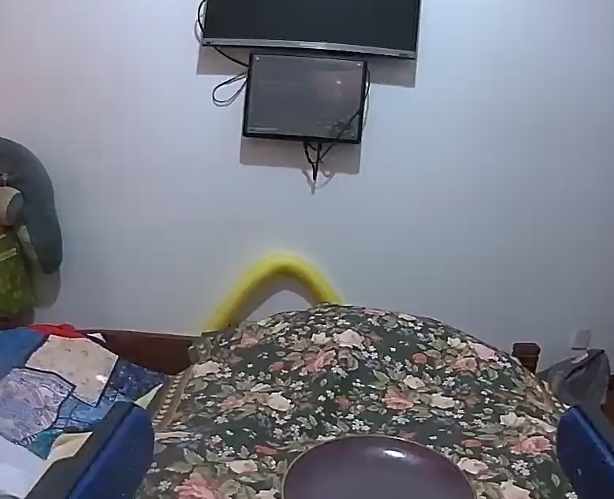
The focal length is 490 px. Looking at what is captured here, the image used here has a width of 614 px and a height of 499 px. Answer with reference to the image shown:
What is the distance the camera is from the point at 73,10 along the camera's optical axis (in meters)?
1.54

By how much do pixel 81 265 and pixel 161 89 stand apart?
72.1cm

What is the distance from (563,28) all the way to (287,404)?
67.23 inches

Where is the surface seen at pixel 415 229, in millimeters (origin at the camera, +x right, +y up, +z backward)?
(388, 72, -1705)

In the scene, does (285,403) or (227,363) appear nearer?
(285,403)

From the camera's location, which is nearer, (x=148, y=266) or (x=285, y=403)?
(x=285, y=403)

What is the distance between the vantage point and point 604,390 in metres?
1.49

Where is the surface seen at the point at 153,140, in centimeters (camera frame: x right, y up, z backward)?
(-55.2, 38.7, -164.1)

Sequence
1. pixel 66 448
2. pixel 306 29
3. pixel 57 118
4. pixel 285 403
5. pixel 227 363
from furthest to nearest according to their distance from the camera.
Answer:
pixel 57 118, pixel 306 29, pixel 227 363, pixel 285 403, pixel 66 448

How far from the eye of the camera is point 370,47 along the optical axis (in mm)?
1511

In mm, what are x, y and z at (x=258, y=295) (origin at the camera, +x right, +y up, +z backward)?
(-176, -162, -1725)

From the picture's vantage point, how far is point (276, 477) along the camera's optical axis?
0.47 metres

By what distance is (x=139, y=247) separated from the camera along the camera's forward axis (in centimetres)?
171.5

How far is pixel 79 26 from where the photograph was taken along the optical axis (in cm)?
155.3

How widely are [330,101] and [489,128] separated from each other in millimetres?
588

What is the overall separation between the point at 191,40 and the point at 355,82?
1.977 ft

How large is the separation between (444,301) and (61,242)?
4.778 ft

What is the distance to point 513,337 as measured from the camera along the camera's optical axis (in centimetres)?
179.3

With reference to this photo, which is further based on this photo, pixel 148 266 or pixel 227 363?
pixel 148 266

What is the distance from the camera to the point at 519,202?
1680mm

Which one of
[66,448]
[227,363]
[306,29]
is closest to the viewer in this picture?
[66,448]

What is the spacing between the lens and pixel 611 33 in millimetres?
1531

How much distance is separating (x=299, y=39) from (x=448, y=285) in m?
1.03
